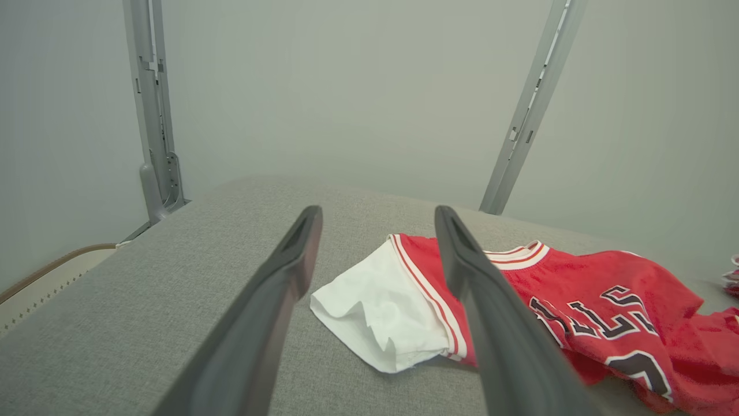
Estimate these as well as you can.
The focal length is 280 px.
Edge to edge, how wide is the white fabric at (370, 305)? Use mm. Roughly 89 millimeters.
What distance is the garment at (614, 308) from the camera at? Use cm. Roughly 24.8 centimeters.
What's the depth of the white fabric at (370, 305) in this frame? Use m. Roughly 0.276 meters.
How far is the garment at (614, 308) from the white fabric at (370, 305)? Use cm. Roughly 22.4 centimeters.
